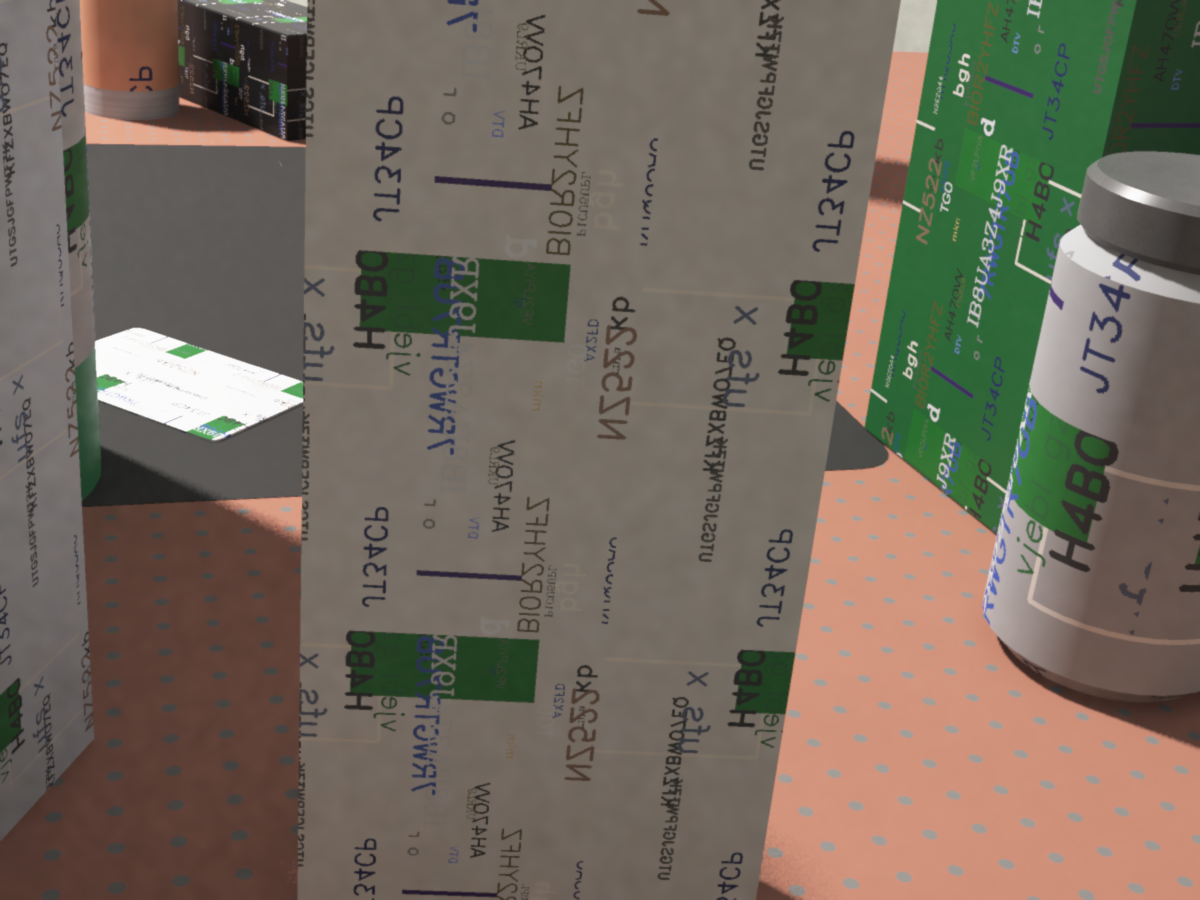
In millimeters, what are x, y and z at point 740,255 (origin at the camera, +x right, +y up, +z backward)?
(18, 25, -203)

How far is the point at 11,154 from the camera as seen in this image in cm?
27.4

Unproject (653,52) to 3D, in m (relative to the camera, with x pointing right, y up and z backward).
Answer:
(0.006, 0.048, -0.192)

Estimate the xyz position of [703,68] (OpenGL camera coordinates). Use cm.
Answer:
(1.3, 4.6, -19.3)

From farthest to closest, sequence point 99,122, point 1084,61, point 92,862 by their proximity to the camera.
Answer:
1. point 99,122
2. point 1084,61
3. point 92,862

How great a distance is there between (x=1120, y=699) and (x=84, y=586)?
0.810ft

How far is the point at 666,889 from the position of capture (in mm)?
246

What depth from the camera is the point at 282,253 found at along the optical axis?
0.66 m

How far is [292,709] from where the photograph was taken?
361 mm

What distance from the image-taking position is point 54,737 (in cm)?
32.6

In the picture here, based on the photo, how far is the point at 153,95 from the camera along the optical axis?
83.4cm

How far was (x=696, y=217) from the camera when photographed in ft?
0.66

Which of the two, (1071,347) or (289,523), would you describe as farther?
(289,523)

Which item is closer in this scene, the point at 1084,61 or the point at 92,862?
the point at 92,862

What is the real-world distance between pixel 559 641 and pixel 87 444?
25.7 centimetres

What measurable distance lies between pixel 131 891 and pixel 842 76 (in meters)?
0.21

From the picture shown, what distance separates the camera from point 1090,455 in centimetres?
37.2

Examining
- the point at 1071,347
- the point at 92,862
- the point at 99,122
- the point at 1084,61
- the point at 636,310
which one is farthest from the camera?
the point at 99,122

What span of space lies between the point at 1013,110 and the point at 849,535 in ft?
0.43

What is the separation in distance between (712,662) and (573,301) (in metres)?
0.06

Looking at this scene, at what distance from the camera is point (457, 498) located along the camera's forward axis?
21.6 centimetres

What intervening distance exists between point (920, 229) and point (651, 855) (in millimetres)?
302

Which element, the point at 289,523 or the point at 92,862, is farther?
the point at 289,523
